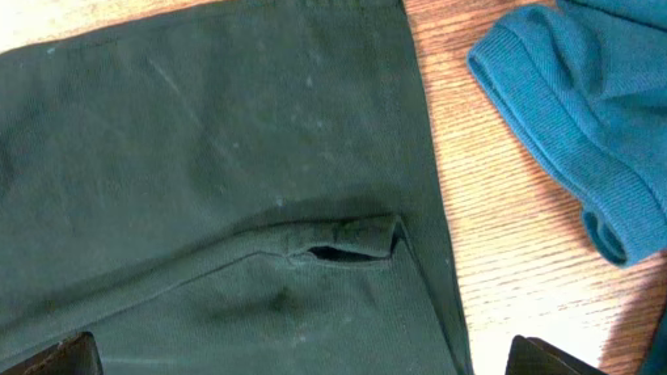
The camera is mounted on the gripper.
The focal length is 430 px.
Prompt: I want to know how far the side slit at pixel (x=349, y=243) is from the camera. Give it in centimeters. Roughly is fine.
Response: Looking through the camera, the side slit at pixel (x=349, y=243) is about 19 centimeters away.

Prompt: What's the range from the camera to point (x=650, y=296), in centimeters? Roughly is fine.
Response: Seen from the camera, point (x=650, y=296) lies at a depth of 20 centimeters.

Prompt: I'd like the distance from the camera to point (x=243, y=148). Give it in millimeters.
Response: Point (x=243, y=148) appears at a camera distance of 197 millimeters.

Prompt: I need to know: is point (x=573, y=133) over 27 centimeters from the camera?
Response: no

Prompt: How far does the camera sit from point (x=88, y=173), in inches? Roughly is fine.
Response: The distance from the camera to point (x=88, y=173) is 8 inches.

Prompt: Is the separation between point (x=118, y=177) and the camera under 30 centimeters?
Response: yes

